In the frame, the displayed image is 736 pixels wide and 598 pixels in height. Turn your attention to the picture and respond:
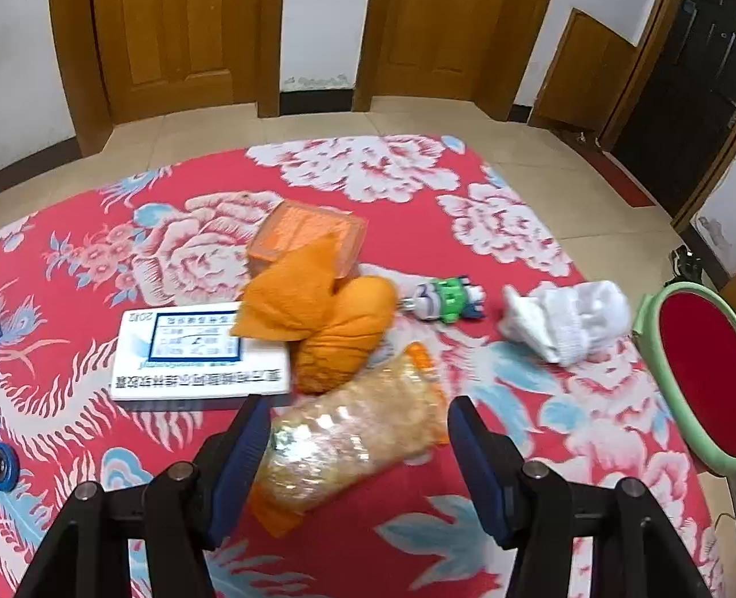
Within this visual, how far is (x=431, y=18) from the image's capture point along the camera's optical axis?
1.390 meters

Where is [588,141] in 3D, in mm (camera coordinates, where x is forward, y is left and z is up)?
(1911, -1526, 1104)

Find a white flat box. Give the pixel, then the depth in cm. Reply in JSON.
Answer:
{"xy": [184, 355], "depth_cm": 14.5}

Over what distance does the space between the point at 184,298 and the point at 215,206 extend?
0.083 meters

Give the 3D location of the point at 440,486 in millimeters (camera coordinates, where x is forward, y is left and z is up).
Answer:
(144, -34, -87)

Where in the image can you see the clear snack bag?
[350, 441]

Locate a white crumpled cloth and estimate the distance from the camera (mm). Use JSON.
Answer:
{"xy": [567, 315], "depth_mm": 174}

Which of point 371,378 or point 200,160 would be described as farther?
point 200,160

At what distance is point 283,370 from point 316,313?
0.102 ft

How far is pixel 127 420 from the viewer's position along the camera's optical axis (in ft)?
0.454

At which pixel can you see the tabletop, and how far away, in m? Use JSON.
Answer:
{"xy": [379, 549], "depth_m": 0.124}

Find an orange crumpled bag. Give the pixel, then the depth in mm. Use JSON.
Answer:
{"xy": [333, 322], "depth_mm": 146}

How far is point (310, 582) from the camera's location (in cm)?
11.1

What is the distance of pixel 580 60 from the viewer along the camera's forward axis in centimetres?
147.7

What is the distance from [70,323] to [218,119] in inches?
61.97

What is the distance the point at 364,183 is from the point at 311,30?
1.379 meters

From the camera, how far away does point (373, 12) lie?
114.5cm

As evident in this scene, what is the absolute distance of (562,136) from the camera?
6.221ft

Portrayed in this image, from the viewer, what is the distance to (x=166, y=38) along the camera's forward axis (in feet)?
3.533

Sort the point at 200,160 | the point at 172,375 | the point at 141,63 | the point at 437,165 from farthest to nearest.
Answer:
the point at 141,63 > the point at 437,165 > the point at 200,160 > the point at 172,375

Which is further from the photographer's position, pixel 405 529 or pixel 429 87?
pixel 429 87

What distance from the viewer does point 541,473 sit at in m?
0.071
